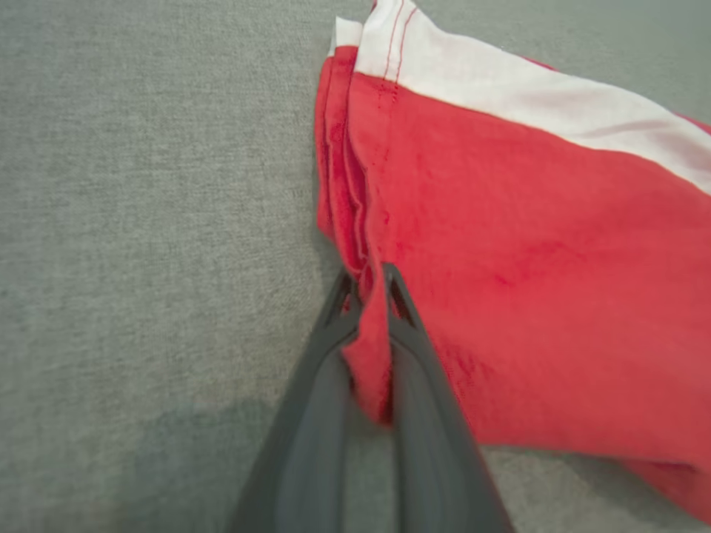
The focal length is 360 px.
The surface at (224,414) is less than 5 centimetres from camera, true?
No

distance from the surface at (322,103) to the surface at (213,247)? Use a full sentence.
The surface at (213,247) lies at a distance from the surface at (322,103) of about 6.8 centimetres.

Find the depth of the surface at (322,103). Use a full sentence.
From where the picture was taken, the surface at (322,103) is about 13.1 centimetres away.

